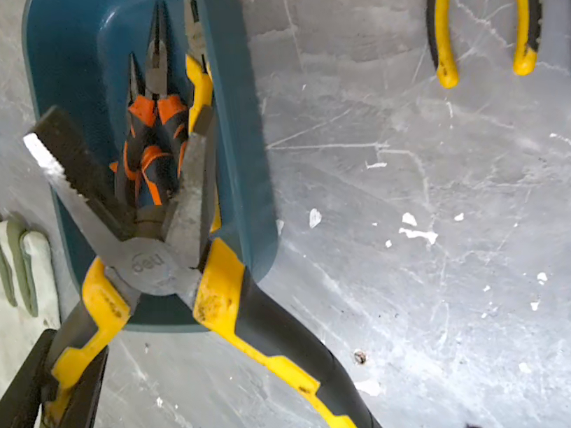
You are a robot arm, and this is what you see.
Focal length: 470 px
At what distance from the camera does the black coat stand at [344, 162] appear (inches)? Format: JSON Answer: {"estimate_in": null}
